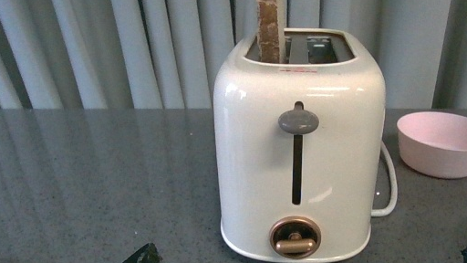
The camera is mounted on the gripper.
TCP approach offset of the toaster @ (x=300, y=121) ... 0.123 meters.
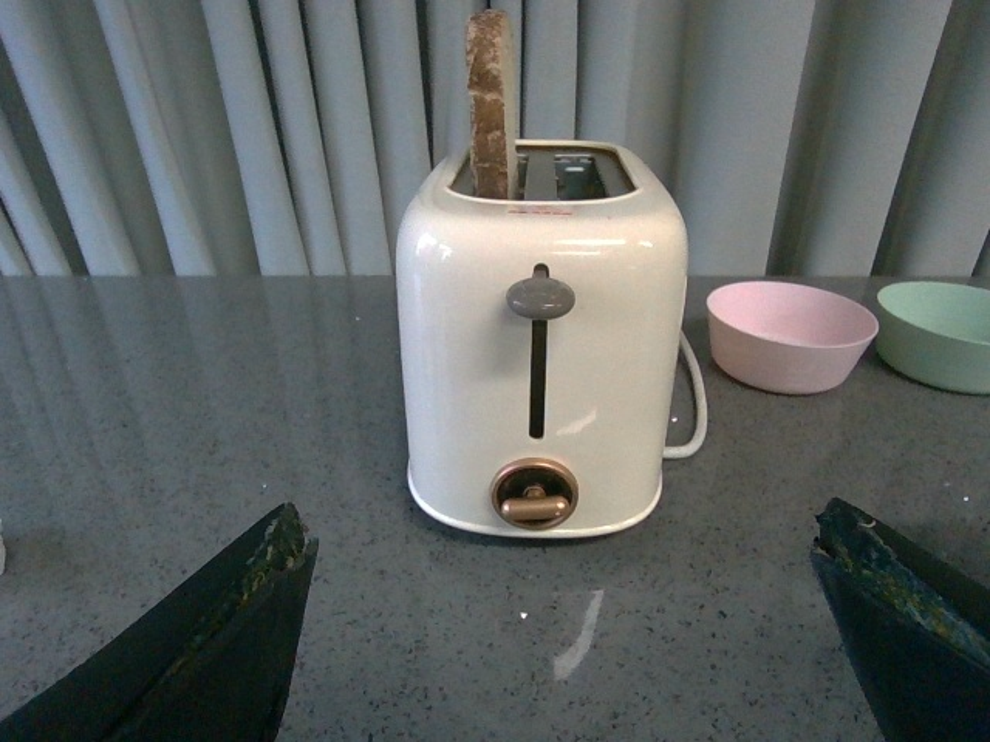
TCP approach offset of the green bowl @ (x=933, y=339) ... 0.297 meters.
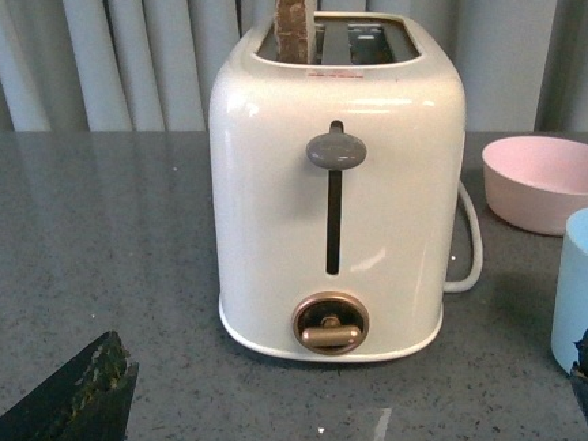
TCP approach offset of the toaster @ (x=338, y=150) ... 0.124 meters.
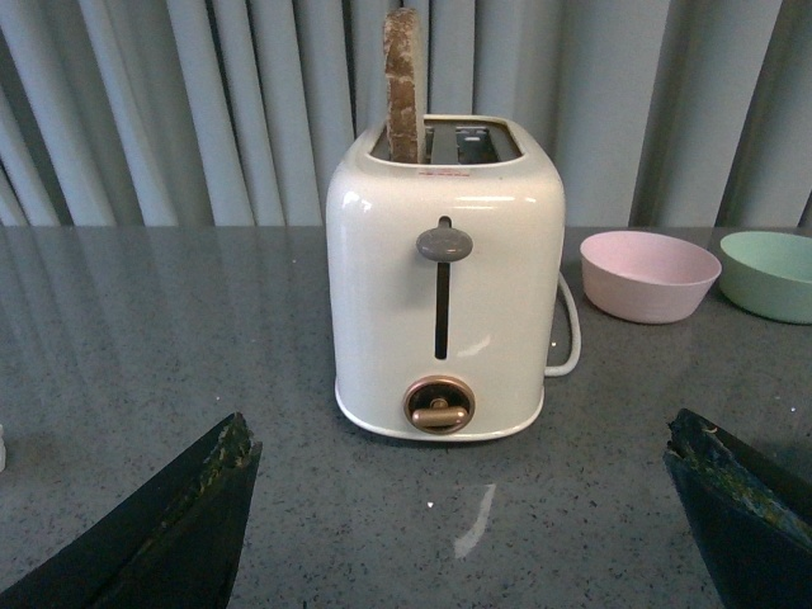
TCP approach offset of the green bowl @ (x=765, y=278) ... 0.296 meters.
